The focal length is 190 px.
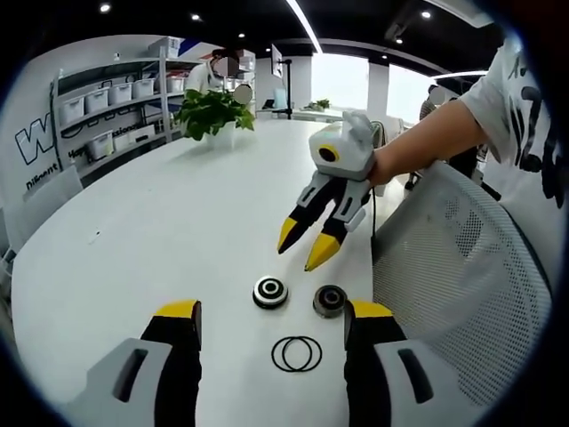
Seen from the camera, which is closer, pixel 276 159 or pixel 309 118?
pixel 276 159

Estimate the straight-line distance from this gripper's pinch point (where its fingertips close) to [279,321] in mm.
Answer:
107

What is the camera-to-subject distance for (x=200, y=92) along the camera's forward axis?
0.67m

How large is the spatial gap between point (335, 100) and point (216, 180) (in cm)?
518.3

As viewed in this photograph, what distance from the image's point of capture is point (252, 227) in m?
0.34

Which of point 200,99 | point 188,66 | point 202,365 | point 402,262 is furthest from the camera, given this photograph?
point 188,66

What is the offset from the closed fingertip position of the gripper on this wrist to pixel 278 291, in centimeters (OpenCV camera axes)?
(-0.6, 3.2, 10.0)

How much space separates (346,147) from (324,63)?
18.399ft

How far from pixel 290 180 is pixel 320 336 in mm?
407

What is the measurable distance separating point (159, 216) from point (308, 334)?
384 mm

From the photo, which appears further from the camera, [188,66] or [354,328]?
[188,66]

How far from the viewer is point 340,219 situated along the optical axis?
212 mm

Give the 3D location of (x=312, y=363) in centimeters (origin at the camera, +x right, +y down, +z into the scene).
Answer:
(3.4, 15.8, 15.6)

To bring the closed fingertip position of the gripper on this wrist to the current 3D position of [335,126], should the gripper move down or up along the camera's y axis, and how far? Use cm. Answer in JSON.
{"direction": "up", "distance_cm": 16.7}

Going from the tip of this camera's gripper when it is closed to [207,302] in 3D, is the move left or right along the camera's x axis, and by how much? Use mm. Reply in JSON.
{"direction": "left", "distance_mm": 99}

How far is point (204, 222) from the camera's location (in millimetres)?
353

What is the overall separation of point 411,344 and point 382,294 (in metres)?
0.22

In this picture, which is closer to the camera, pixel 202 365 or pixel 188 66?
pixel 202 365

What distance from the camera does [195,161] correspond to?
26.61 inches

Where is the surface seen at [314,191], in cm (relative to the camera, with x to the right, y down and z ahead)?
(4.6, -3.4, 25.7)

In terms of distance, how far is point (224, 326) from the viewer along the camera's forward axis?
191 mm

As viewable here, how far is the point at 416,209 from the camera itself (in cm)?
24.9

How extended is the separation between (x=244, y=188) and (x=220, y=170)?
16.3cm

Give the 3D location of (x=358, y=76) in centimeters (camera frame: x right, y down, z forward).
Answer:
(210.4, -380.1, 373.6)

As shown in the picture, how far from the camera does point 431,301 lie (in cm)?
15.7

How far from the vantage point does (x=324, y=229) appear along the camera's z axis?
0.22m

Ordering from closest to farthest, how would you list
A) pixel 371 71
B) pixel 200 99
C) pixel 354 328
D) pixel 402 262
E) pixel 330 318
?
1. pixel 354 328
2. pixel 330 318
3. pixel 402 262
4. pixel 200 99
5. pixel 371 71
